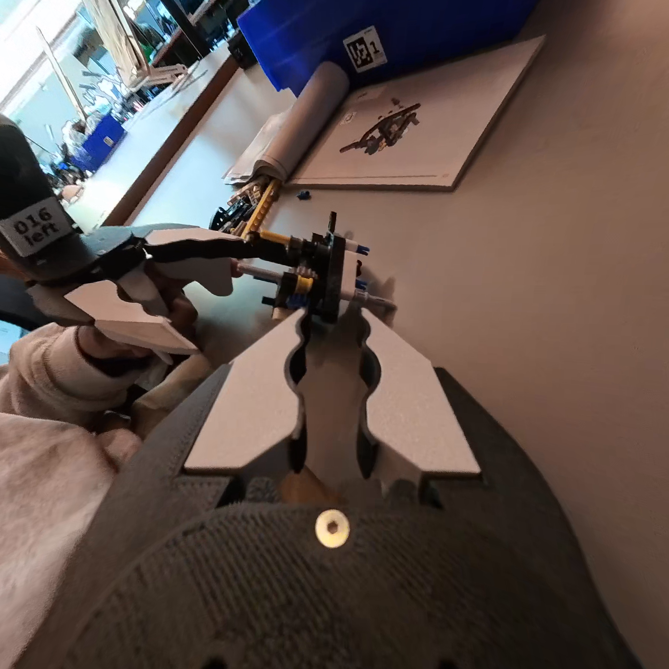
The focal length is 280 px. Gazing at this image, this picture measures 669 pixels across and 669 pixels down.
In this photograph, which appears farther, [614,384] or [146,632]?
[614,384]

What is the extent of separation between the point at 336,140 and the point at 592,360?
0.29 m

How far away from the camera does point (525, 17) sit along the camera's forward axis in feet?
0.67

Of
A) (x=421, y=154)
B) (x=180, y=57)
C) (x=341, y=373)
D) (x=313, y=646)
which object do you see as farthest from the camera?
(x=180, y=57)

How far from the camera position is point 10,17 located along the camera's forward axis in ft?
11.52

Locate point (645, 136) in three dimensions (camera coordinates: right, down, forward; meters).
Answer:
(0.145, -0.093, 0.131)

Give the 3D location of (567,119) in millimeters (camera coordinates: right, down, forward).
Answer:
(130, -120, 157)

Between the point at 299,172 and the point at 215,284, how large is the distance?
0.15m

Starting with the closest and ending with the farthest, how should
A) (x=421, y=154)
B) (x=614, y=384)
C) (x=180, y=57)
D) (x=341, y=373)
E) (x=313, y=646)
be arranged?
(x=313, y=646) → (x=614, y=384) → (x=341, y=373) → (x=421, y=154) → (x=180, y=57)

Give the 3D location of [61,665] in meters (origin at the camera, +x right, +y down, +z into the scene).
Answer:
(-0.036, 0.044, 0.037)

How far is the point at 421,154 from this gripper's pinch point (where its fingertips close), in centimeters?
14.3

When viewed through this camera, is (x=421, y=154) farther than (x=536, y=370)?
Yes

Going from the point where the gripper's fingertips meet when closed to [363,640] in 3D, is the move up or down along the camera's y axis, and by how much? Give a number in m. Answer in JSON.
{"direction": "down", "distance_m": 0.056}

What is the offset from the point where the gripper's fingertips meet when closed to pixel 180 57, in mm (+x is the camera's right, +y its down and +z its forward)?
(-1819, -3259, 3166)

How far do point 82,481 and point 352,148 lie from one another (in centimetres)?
33.9

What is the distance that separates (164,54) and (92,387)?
4.77 m

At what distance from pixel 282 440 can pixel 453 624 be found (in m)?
0.04

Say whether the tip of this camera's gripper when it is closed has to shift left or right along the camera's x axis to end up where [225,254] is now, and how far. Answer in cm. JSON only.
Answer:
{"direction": "left", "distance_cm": 8.3}

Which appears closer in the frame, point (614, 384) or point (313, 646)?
point (313, 646)

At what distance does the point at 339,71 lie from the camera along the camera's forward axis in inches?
11.41

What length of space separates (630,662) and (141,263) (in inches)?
11.41

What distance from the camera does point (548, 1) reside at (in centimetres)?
20.6

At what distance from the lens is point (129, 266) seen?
21.8 centimetres

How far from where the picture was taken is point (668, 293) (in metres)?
0.10

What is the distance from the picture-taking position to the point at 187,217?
1.458 ft

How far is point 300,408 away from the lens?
0.08 meters

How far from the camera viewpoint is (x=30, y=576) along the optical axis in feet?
0.48
